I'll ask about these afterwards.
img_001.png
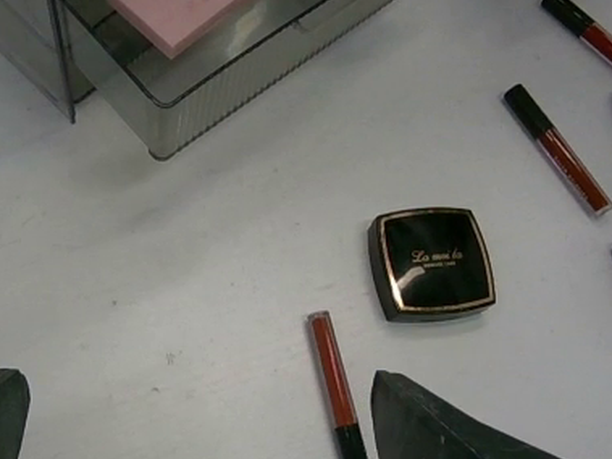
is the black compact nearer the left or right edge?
right

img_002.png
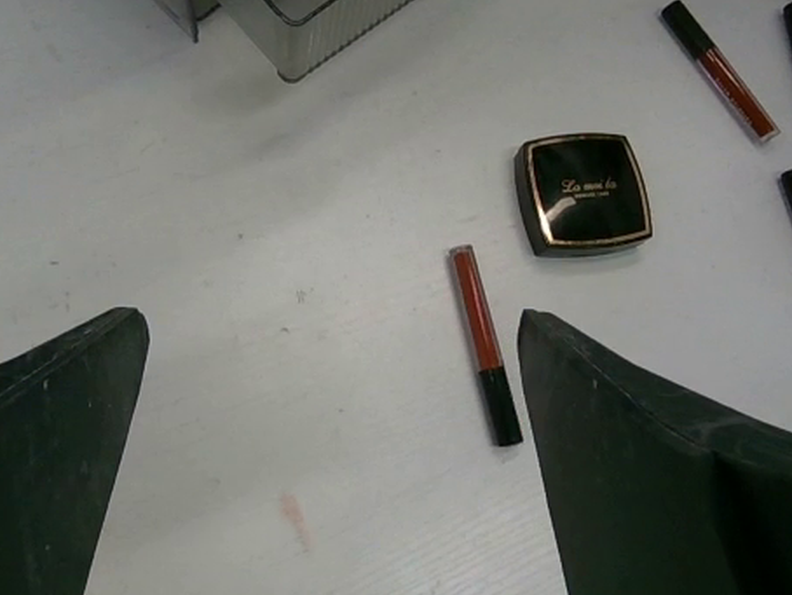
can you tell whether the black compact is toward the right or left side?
right

